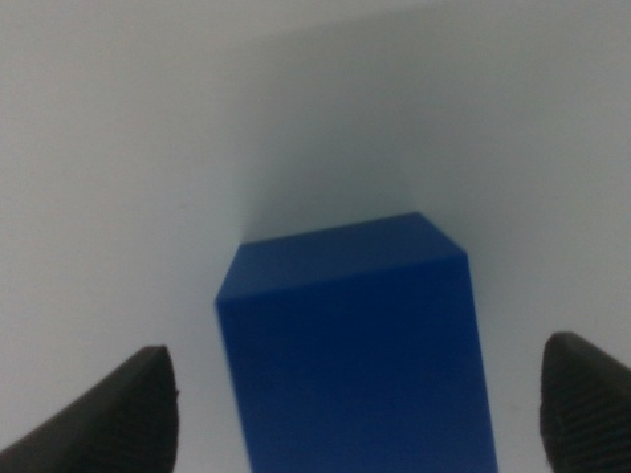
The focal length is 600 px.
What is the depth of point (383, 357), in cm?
14.1
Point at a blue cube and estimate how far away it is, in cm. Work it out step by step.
Location: (357, 342)
Endpoints: (231, 374), (479, 339)
Apparent size = √((479 - 231)² + (374 - 339)²) = 250 px
Real size ≈ 5.9 cm
Depth = focal length × real size / apparent size = 600 × 5.9 / 250 = 14.2 cm
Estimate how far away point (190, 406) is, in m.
0.186
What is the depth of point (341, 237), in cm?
16.5
